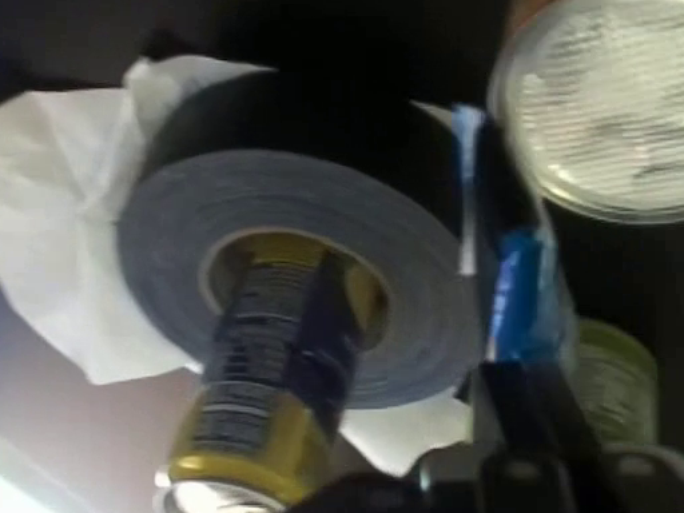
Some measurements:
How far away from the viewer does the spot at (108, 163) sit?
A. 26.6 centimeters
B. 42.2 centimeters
B. 42.2 centimeters
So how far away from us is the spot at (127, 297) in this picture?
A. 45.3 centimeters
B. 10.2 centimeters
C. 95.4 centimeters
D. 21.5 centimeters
A. 45.3 centimeters
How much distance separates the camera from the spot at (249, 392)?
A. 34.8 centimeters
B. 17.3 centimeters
A. 34.8 centimeters
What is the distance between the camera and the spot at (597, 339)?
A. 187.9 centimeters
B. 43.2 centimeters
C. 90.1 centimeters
B. 43.2 centimeters
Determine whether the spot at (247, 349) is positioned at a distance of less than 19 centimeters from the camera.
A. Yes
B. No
B. No
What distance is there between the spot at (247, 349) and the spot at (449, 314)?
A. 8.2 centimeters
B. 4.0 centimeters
A. 8.2 centimeters
